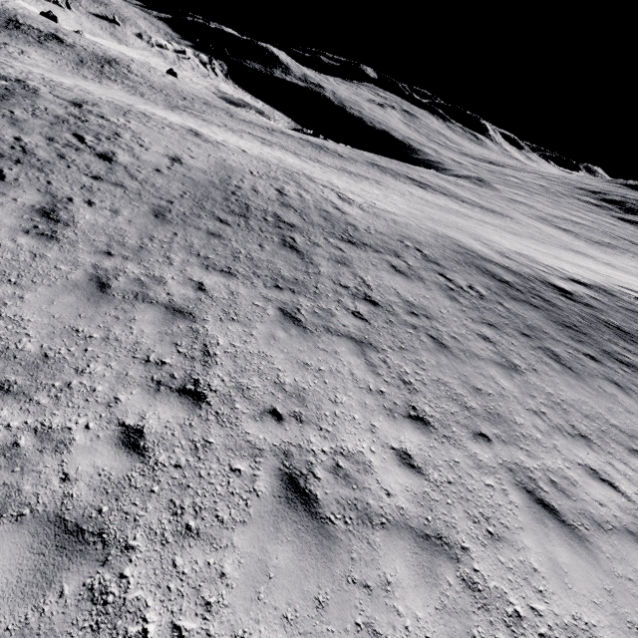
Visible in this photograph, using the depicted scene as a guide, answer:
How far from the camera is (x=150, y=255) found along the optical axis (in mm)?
8047

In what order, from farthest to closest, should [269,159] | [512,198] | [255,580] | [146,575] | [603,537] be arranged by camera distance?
[512,198]
[269,159]
[603,537]
[255,580]
[146,575]

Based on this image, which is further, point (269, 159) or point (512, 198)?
point (512, 198)

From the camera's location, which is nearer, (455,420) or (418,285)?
(455,420)

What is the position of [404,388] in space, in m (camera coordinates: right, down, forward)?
(1.80, 1.46, 6.72)

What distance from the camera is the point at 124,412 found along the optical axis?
179 inches

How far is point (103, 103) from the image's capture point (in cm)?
1977

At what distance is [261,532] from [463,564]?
2.64m

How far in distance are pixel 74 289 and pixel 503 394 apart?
959 cm

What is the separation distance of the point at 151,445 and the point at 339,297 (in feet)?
19.7

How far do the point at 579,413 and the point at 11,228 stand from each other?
14101 millimetres

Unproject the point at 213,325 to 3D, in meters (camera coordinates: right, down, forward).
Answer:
(-2.18, 0.13, 6.62)

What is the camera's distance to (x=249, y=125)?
48188 mm

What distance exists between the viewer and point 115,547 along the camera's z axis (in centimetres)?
330

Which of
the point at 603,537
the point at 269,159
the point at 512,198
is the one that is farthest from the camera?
the point at 512,198

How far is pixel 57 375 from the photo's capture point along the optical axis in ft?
15.5

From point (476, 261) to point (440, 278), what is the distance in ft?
14.1

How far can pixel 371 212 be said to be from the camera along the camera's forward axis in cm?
1748

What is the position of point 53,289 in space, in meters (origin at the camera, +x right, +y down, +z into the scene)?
(-5.11, -0.57, 6.14)

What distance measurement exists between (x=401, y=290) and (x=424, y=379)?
13.4 ft

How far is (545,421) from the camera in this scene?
717 cm

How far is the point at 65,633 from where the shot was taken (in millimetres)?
2742

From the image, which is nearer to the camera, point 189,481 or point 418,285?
point 189,481
